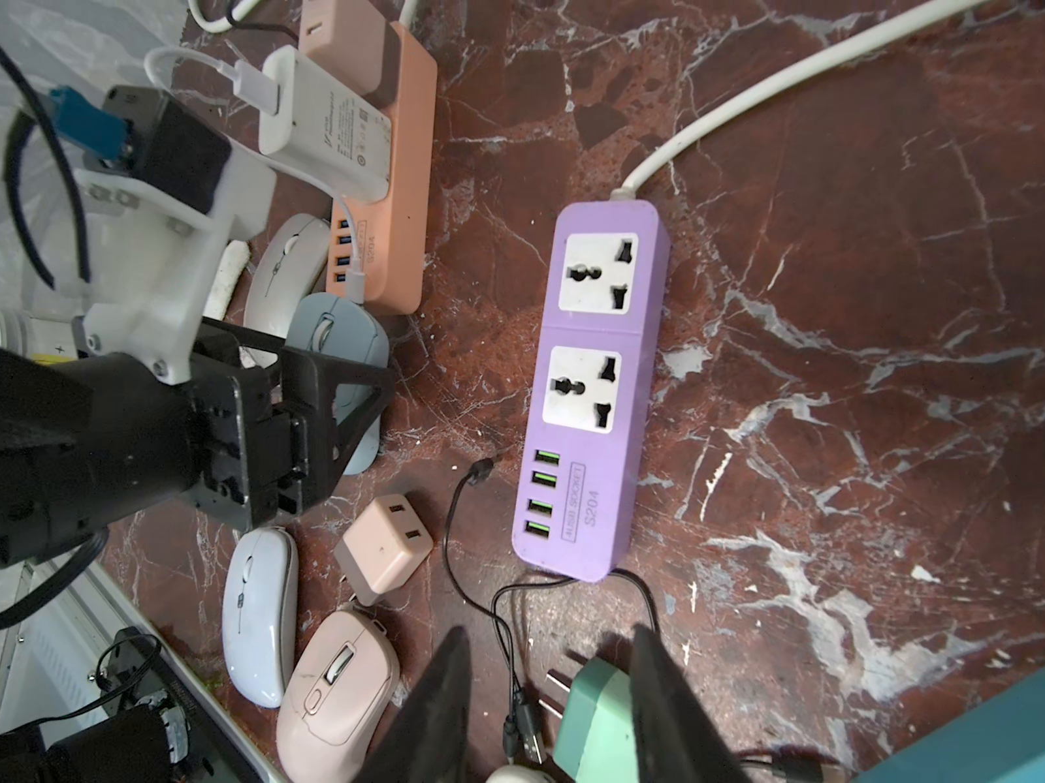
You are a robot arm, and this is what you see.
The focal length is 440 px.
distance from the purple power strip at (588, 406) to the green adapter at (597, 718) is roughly 13 centimetres
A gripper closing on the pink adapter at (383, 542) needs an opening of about 5 centimetres.
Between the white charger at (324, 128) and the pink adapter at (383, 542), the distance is 20 centimetres.
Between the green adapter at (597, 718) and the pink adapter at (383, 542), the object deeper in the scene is the pink adapter.
